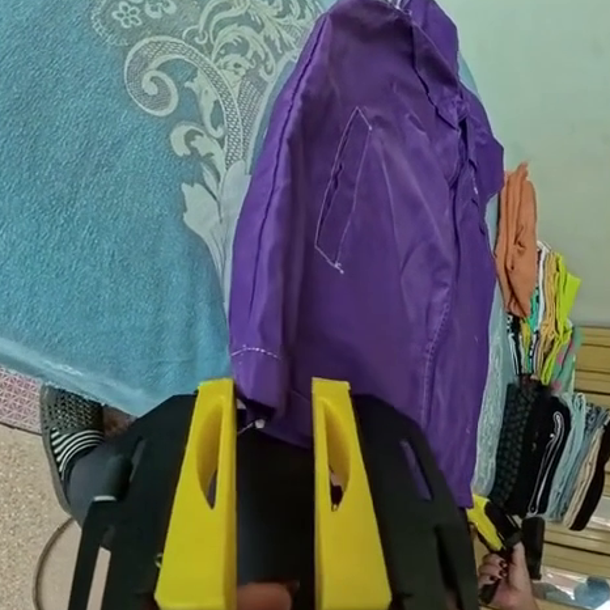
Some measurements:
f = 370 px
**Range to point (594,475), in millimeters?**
905 mm

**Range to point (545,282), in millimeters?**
1168 mm

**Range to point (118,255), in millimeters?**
167 mm

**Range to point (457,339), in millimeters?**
569 mm

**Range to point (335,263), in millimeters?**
305 mm

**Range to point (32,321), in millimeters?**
147 mm

